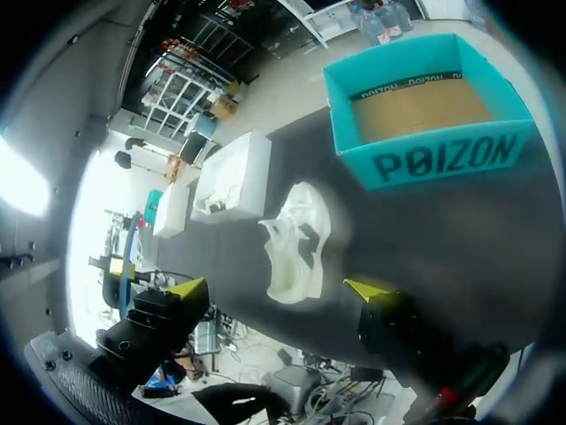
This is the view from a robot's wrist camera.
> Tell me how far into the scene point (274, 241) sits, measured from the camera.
34.6 cm
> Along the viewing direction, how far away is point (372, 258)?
33.9 cm
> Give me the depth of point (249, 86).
298.6 cm
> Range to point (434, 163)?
22.9 cm
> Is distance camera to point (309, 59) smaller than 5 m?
yes
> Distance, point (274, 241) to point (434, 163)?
33.1 cm
